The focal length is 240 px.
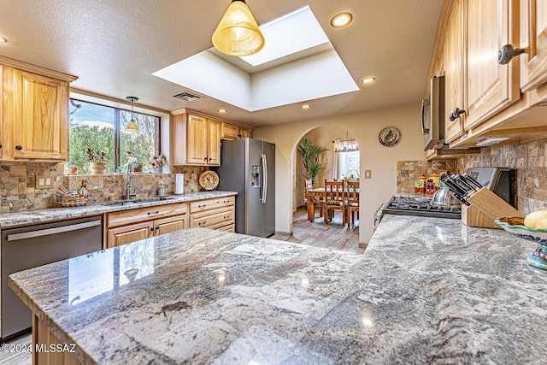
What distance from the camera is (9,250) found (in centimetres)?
175

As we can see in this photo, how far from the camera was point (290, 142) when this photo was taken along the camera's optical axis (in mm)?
4453

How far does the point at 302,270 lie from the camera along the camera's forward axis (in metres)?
0.83

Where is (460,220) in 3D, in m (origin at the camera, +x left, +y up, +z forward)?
(-1.28, -0.26, 1.66)

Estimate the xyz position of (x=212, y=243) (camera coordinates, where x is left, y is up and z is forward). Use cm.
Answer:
(30, -29, 118)

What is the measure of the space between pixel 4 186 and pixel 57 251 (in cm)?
84

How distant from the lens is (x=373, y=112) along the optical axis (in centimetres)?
356

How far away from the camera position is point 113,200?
2.92m

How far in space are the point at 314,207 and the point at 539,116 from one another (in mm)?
5022

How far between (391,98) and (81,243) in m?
3.62

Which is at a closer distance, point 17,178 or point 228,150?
point 17,178

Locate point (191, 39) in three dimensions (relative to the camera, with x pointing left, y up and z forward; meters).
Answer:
(0.59, 1.03, 1.74)

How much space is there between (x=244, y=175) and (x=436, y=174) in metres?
2.60

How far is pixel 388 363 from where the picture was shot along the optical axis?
0.41 metres

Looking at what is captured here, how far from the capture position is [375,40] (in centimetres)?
172

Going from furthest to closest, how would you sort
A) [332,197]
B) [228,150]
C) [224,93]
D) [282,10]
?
[332,197], [228,150], [224,93], [282,10]

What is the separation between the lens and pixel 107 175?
2.87 metres

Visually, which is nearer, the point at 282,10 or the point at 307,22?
the point at 282,10

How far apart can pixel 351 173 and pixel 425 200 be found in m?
4.65

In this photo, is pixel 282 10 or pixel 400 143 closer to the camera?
pixel 282 10

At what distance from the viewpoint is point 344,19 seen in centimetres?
150

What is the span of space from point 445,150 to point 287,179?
8.91 ft

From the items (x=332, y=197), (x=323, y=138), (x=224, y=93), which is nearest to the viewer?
(x=224, y=93)
